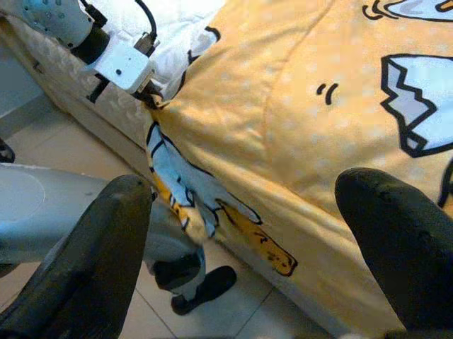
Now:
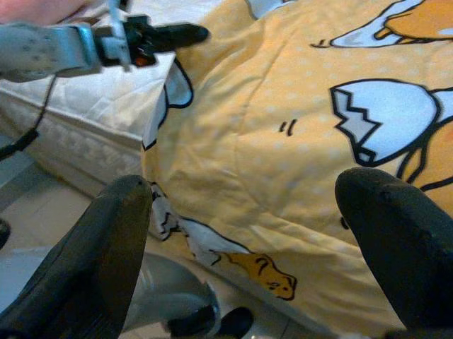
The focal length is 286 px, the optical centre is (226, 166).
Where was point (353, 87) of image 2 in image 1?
[407, 62]
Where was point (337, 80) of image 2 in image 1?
[390, 50]
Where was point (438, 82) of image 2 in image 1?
out of view
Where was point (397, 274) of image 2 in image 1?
on the gripper
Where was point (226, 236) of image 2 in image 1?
[232, 199]
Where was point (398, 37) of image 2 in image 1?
out of view
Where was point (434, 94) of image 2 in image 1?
out of view
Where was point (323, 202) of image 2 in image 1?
hidden
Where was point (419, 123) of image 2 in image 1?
out of view
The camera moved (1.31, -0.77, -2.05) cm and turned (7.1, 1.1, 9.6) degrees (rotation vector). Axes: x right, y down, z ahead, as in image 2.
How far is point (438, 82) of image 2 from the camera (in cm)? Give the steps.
Same point in image 1: out of view, so can't triangulate
Depth by eye ≈ 28.3 cm
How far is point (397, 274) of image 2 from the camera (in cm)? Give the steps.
Same point in image 1: it moves with the camera, so can't triangulate
Depth by eye ≈ 7.4 cm
